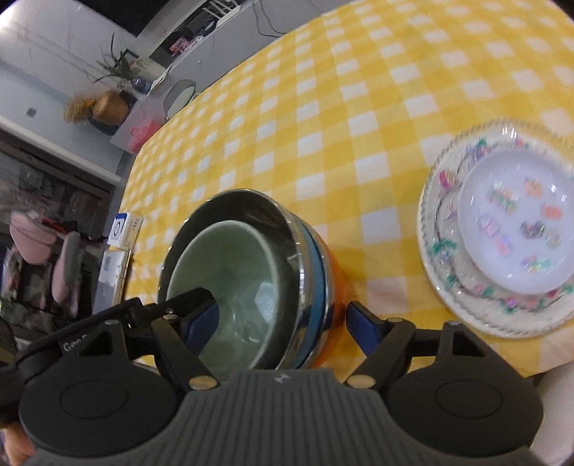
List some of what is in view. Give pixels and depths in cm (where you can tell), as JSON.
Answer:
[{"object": "patterned plate", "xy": [440, 229], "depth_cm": 16.3}, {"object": "orange bowl", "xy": [335, 287]}, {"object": "small white plate", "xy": [517, 251]}, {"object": "green bowl", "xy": [233, 258]}]

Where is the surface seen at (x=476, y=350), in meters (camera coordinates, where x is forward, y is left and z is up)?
(0.062, -0.061, -0.034)

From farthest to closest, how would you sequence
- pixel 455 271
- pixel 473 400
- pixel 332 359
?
1. pixel 332 359
2. pixel 455 271
3. pixel 473 400

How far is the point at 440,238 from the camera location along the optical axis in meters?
0.16

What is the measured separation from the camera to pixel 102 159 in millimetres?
2215

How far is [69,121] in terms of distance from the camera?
5.699ft

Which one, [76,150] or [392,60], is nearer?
[392,60]

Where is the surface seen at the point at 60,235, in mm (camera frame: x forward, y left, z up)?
(1329, 1475, 35)

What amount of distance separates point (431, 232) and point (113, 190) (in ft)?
9.69

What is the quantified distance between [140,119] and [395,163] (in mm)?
2365

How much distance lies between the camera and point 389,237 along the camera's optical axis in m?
0.19

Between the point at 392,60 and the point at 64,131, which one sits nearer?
the point at 392,60

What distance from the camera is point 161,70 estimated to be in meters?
1.63

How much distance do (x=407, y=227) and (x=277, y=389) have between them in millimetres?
168

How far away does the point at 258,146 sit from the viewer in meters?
0.33

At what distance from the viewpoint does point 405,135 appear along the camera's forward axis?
0.21m

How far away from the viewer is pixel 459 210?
158 mm

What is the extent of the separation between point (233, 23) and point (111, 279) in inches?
62.72
